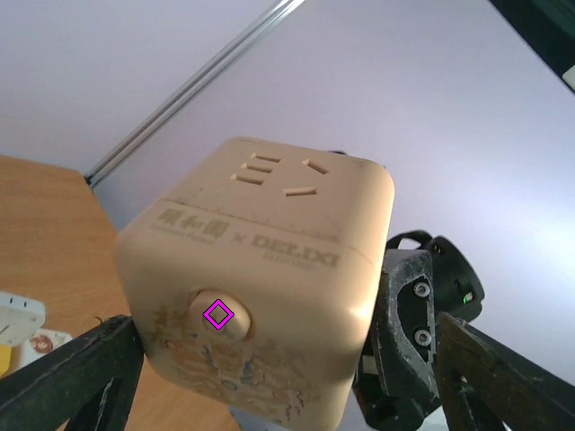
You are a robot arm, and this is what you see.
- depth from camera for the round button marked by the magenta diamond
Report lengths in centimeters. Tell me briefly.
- Estimated at 7.4 cm.
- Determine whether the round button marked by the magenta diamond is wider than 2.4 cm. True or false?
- False.
